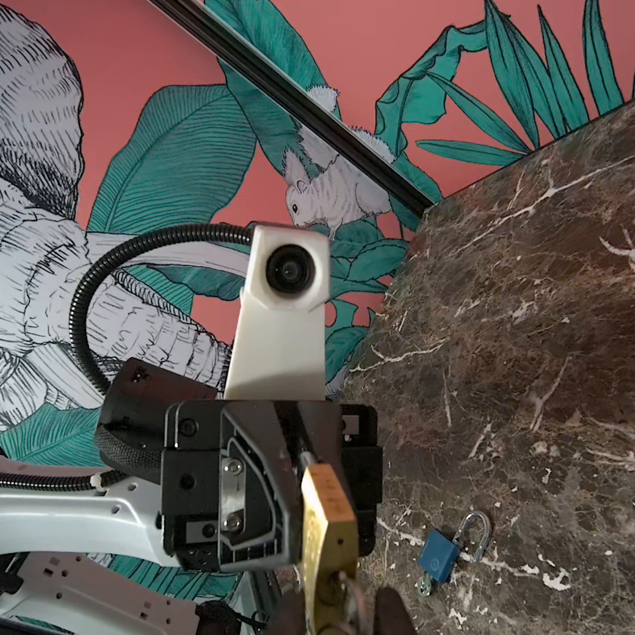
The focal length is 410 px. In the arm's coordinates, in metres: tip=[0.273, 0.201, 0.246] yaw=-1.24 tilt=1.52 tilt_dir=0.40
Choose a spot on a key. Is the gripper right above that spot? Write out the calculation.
Key: at (350, 613)
Spot straight below the gripper: (330, 610)
Offset right in the image: about 0.005 m
Offset up in the image: about -0.003 m
Image right, in the arm's axes = (cos(yaw), sin(yaw)) = (cos(-1.24), sin(-1.24)) = (0.325, -0.946)
Image up, in the arm's axes = (-sin(yaw), cos(yaw)) = (0.946, 0.325)
Move = offset right * image right + offset up * image up = 0.005 * (0.325, -0.946) + (-0.003) * (0.946, 0.325) = (-0.001, -0.006) m
Target = tip + move = (0.273, 0.201) + (-0.001, -0.006) = (0.272, 0.195) m
Length of the move = sqrt((-0.001)^2 + (-0.006)^2) = 0.006 m
Lined up (within 0.02 m)? 0.006 < 0.02, so yes
